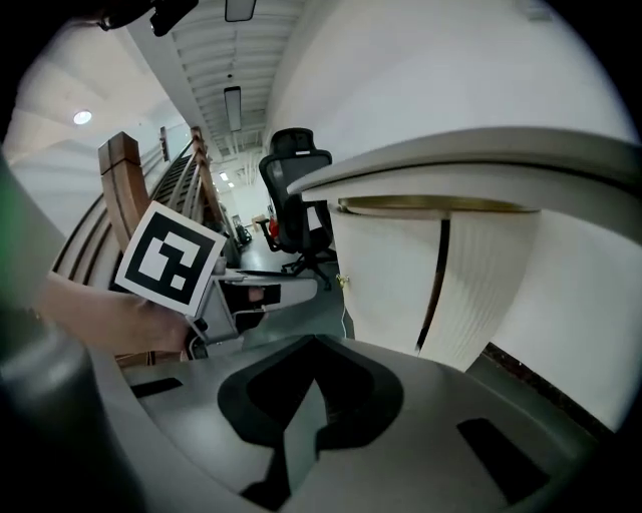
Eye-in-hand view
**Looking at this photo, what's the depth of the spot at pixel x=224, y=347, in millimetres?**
104

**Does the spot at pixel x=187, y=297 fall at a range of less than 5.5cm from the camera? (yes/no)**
No.

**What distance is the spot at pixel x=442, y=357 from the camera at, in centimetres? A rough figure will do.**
19

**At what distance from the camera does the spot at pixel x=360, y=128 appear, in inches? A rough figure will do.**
28

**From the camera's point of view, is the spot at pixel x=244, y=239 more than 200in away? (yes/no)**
No.

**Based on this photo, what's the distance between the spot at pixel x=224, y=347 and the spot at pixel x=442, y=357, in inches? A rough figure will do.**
12

